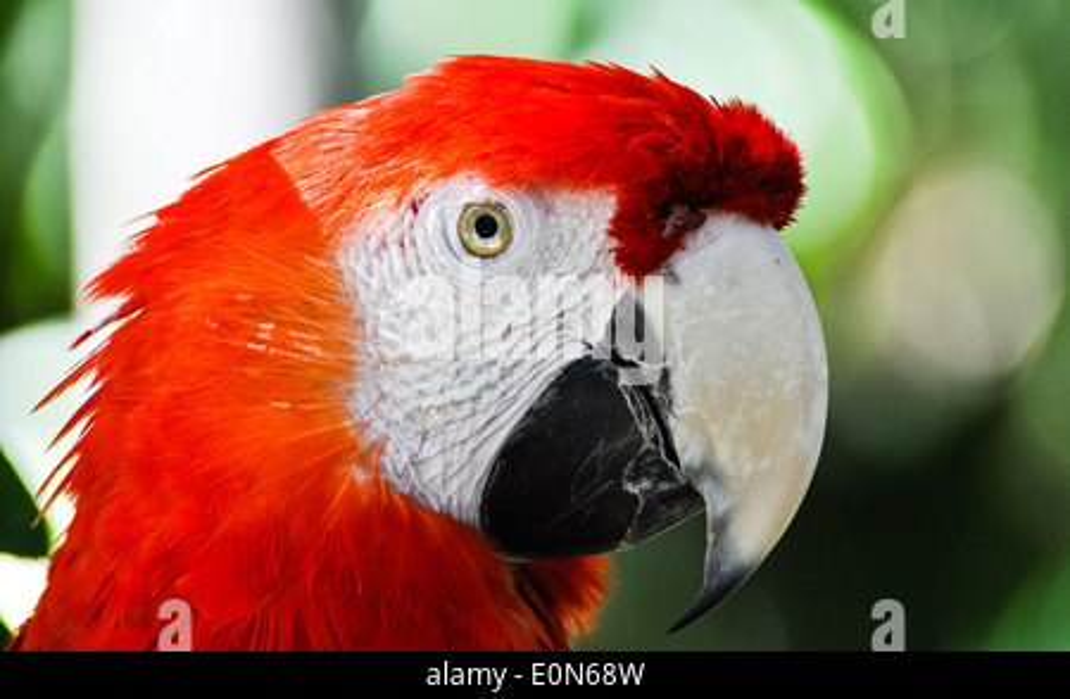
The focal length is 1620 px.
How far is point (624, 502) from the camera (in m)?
0.300
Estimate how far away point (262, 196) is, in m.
0.301
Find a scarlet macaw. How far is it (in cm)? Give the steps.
Position in the image: (441, 372)
Edges: (13, 643), (797, 200)
Apparent size = √((797 - 13)² + (643 - 200)²) = 901 px
Actual size ≈ 16.5 cm
Depth = focal length × actual size / apparent size = 1620 × 16.5 / 901 = 29.7 cm
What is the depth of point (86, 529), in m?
0.296
